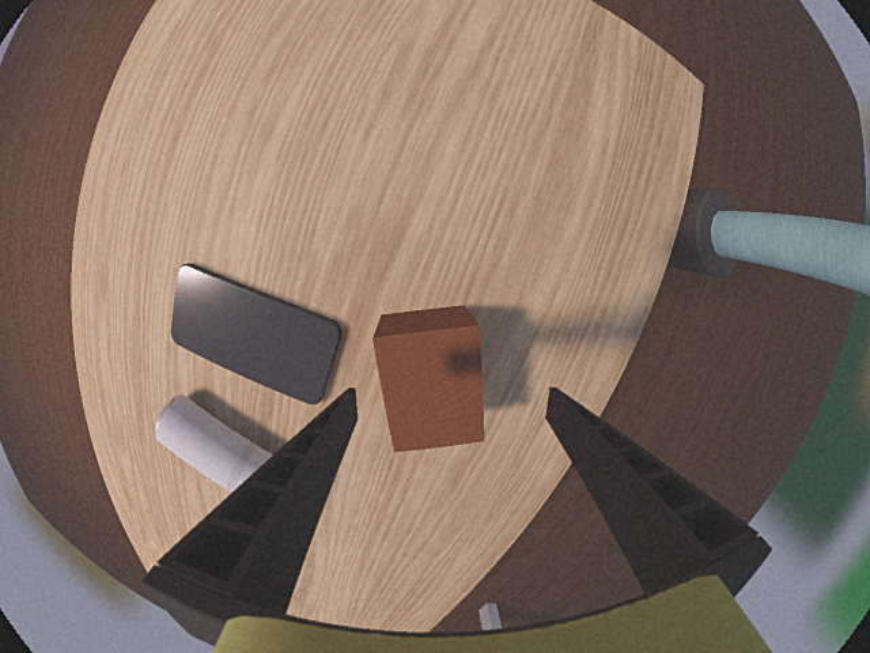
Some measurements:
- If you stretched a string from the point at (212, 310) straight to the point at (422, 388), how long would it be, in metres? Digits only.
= 0.180
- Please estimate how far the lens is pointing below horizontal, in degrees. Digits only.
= 73
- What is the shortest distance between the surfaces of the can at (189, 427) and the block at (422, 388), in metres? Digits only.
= 0.111
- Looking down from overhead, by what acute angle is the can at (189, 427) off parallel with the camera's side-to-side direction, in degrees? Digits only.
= 34
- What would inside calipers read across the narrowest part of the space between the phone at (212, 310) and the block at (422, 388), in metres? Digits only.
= 0.031
